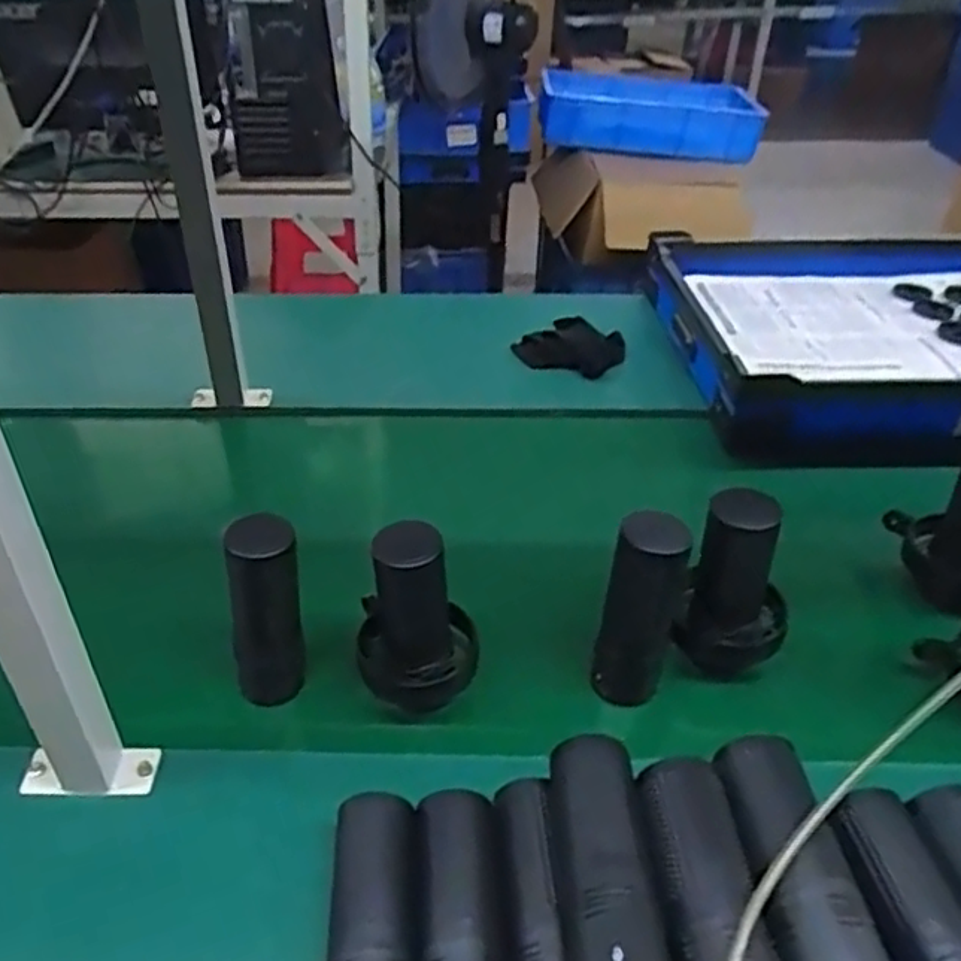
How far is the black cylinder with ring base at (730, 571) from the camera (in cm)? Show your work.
Endpoints: (768, 495), (716, 678)
Physical size ~ 15.4 cm
Apparent size = sqrt((768 - 716)**2 + (678 - 495)**2) = 190 px
Focal length ~ 840 px
Distance = focal length * physical size / apparent size = 840 * 15.4 / 190 = 68.1 cm
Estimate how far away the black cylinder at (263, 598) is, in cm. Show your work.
Endpoints: (256, 512), (275, 705)
Physical size ~ 15.8 cm
Apparent size = sqrt((275 - 256)**2 + (705 - 512)**2) = 194 px
Distance = focal length * physical size / apparent size = 840 * 15.8 / 194 = 68.4 cm
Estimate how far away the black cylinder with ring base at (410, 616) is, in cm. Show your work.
Endpoints: (379, 530), (443, 707)
Physical size ~ 15.2 cm
Apparent size = sqrt((443 - 379)**2 + (707 - 530)**2) = 188 px
Distance = focal length * physical size / apparent size = 840 * 15.2 / 188 = 67.9 cm
